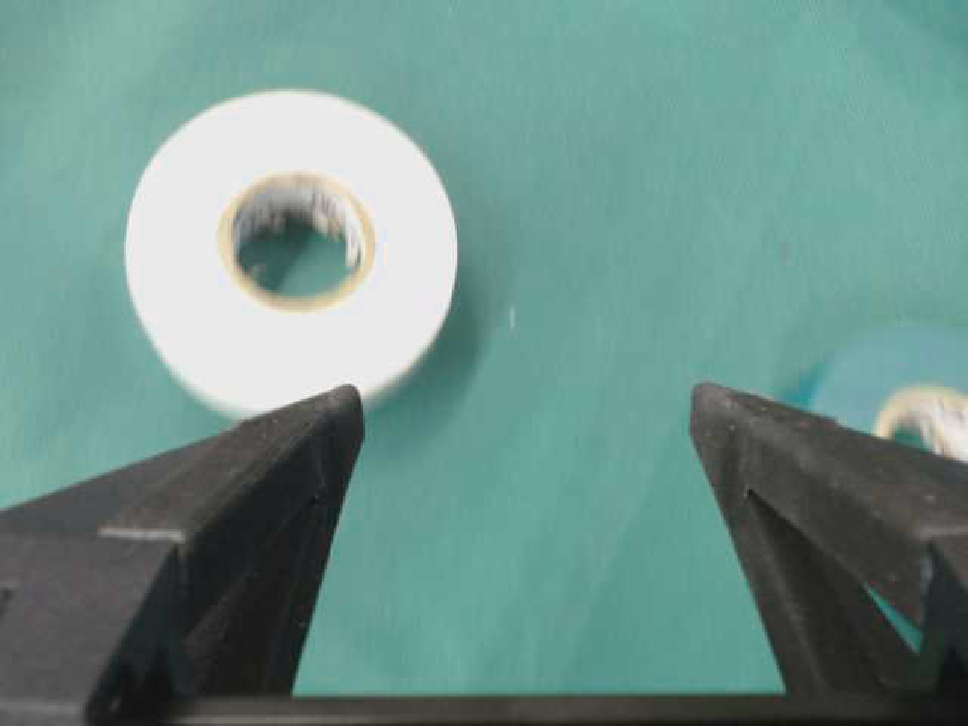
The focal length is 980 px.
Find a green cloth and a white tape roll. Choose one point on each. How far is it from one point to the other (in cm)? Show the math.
Green cloth: at (701, 189), depth ≈ 27.3 cm
White tape roll: at (313, 158), depth ≈ 23.6 cm
Difference across the image ≈ 10.1 cm
Depth difference = 27.3 - 23.6 = 3.7 cm
Straight-line distance = sqrt(difference across the image^2 + depth difference^2) = sqrt(10.1^2 + 3.7^2) = 10.8 cm
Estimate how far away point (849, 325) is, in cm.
26.8
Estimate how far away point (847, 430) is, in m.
0.12
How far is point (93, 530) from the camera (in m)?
0.09
